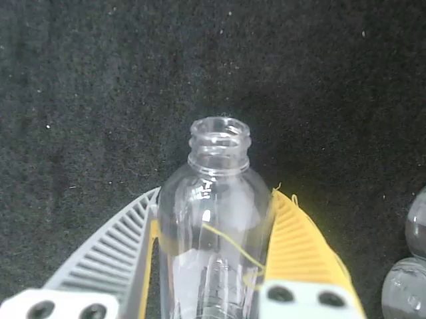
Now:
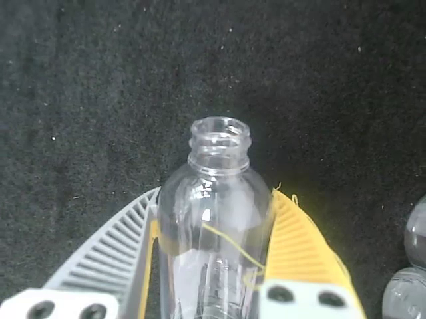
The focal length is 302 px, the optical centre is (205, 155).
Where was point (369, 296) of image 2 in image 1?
[369, 286]
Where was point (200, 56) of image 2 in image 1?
[198, 41]
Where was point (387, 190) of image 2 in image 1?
[389, 179]
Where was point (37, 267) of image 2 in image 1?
[34, 258]
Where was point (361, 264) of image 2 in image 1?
[361, 254]
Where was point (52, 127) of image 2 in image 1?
[46, 115]
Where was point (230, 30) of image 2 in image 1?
[230, 13]
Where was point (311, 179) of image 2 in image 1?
[312, 169]
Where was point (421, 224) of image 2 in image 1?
[423, 214]
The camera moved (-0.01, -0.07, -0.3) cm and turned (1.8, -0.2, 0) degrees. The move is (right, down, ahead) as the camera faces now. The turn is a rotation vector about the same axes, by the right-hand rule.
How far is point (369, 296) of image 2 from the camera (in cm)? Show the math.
In image 1: (369, 286)
Lens distortion: small
Corrected for the turn = (369, 286) rotated by (-1.8, 0.2, 0) degrees = (373, 298)
Shift in x = 373 - 369 = 4 px, too small to triangulate
Estimated depth ≈ 15.7 cm
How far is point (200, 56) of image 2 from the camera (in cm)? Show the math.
In image 1: (198, 41)
Lens distortion: small
Corrected for the turn = (198, 41) rotated by (-1.8, 0.2, 0) degrees = (199, 52)
Shift in y = 52 - 56 = -4 px, too small to triangulate
Estimated depth ≈ 11.9 cm
